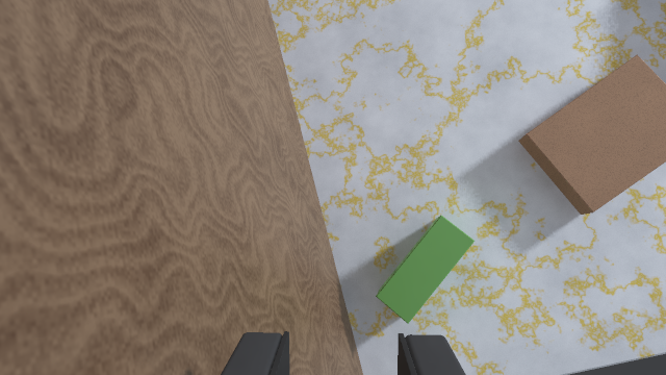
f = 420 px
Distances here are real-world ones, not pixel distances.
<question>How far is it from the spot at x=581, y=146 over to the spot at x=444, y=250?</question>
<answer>15.5 cm</answer>
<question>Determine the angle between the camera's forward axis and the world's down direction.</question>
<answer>12°</answer>
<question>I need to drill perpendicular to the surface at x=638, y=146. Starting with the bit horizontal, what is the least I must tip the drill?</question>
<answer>90°</answer>
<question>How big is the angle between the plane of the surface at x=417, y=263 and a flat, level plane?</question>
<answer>0°</answer>
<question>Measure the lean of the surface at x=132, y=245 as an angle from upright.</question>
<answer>0°</answer>
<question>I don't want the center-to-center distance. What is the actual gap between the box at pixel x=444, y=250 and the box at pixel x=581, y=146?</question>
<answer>9.8 cm</answer>
